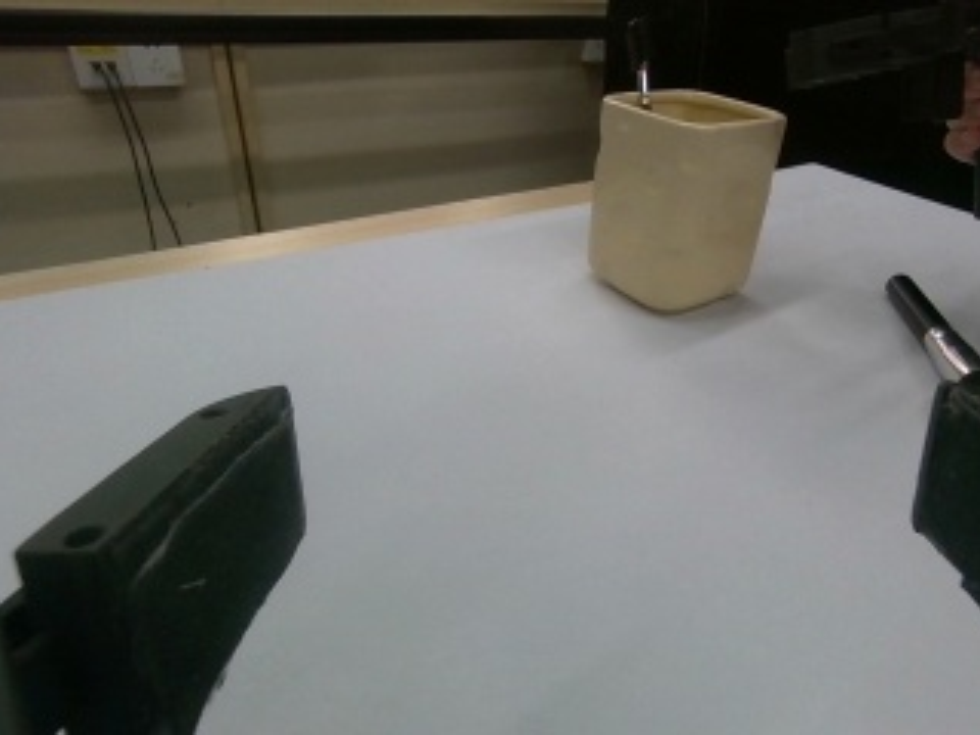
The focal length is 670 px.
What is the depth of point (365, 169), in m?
1.56
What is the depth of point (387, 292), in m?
0.39
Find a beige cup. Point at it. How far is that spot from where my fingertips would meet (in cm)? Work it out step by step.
Where the fingertips would meet: pixel (599, 412), depth ≈ 11.4 cm
Beige cup: pixel (687, 151), depth ≈ 33.2 cm
Forward = object depth - fingertip depth = 33.2 - 11.4 = 21.8 cm
Right of the fingertips ≈ 6.3 cm
Down from the fingertips ≈ -11.6 cm
Straight-line distance = √(forward² + right² + down²) = √(21.8² + 6.3² + (-11.6)²) = 25.5 cm
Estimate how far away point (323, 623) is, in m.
0.20
